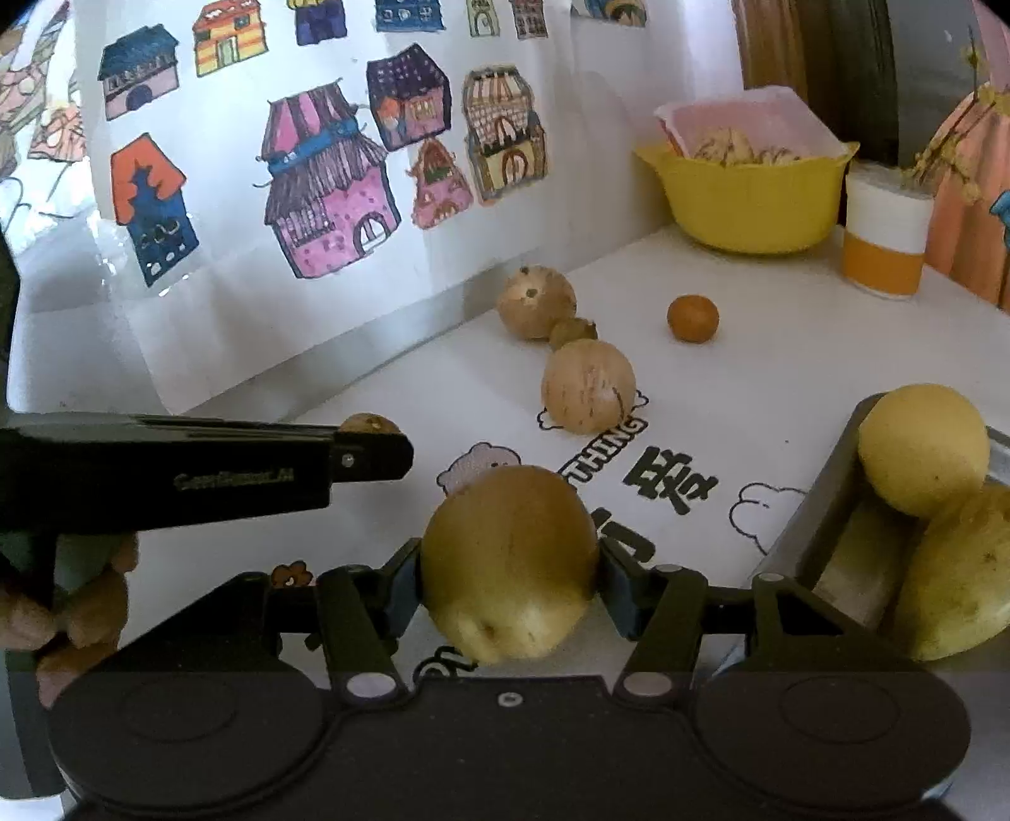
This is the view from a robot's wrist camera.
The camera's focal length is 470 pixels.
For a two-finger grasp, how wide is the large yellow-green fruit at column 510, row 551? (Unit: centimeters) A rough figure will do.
5 cm
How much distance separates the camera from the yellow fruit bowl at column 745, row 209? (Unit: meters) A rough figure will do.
0.32 m
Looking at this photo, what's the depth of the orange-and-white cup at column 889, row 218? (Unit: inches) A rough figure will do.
10 in
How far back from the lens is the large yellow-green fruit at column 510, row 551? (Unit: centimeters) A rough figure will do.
11 cm
